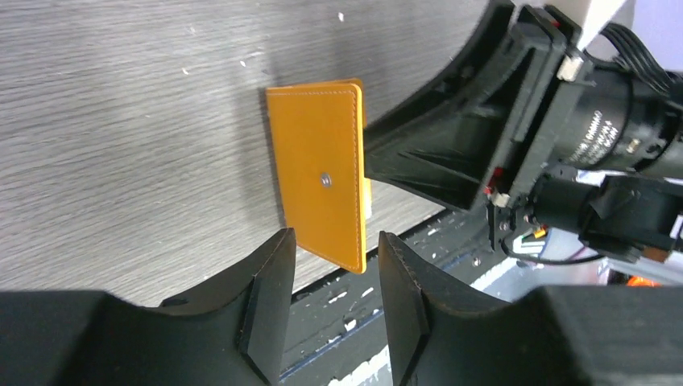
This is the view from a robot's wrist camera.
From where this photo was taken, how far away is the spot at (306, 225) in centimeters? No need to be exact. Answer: 23 centimeters
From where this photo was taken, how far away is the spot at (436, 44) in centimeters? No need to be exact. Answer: 30 centimeters
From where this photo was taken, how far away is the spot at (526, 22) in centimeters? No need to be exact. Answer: 17 centimeters
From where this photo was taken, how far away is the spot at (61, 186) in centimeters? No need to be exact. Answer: 18 centimeters
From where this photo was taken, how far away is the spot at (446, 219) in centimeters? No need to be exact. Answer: 36 centimeters
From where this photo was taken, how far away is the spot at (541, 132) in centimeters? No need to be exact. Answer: 17 centimeters
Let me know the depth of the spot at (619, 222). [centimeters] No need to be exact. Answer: 35 centimeters
